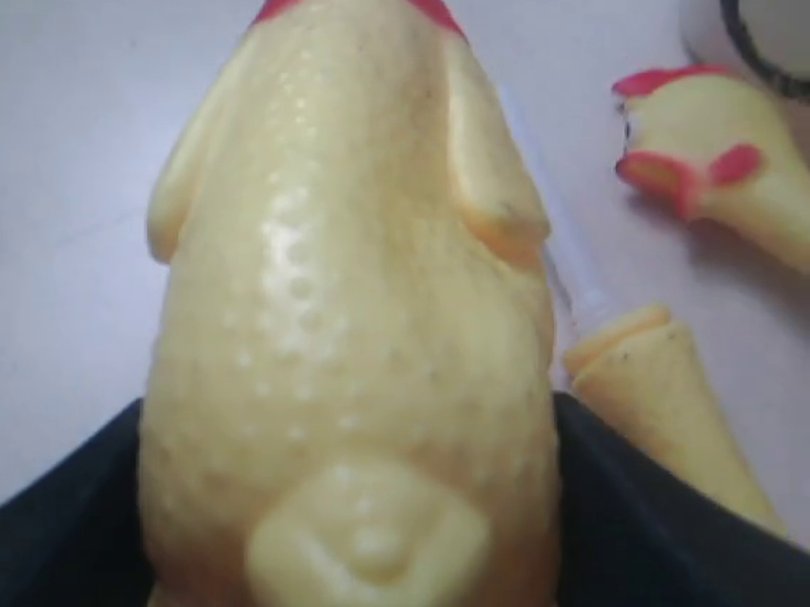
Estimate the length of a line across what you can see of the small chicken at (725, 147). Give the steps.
Real size ≈ 5.0 cm
Edge pixels: (694, 218), (753, 87)
Size in the image = √((753 - 694)² + (218 - 87)²) = 144 px
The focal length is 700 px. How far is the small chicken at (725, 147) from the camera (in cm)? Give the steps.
Distance = focal length × real size / size in the image = 700 × 5.0 / 144 = 24.3 cm
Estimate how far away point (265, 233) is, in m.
0.09
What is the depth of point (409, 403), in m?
0.08
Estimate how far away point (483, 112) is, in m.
0.12
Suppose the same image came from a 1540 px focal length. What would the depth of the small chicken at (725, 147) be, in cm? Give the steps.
Distance = focal length × real size / size in the image = 1540 × 5.0 / 144 = 53.5 cm
